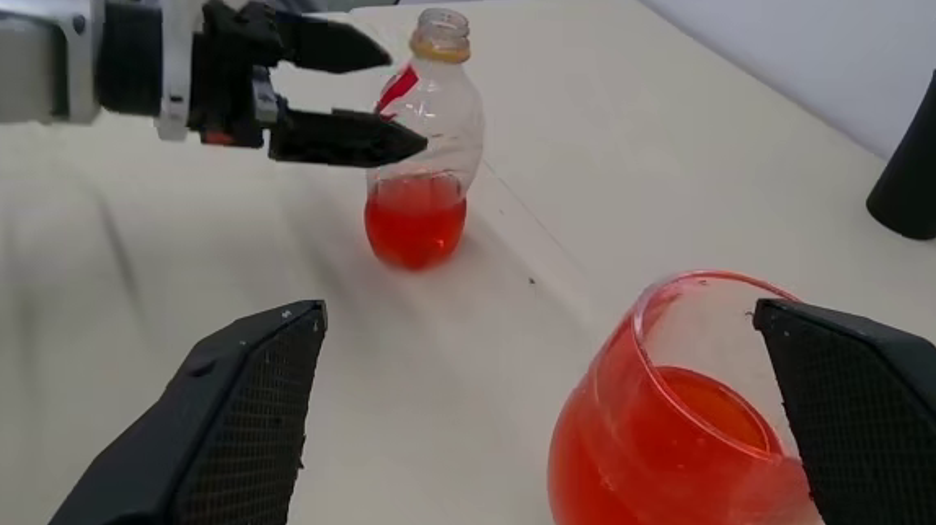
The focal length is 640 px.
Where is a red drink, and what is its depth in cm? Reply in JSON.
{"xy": [413, 212], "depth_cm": 36.1}
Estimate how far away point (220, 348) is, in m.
0.08
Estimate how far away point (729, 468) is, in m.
0.14
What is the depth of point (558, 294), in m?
0.41
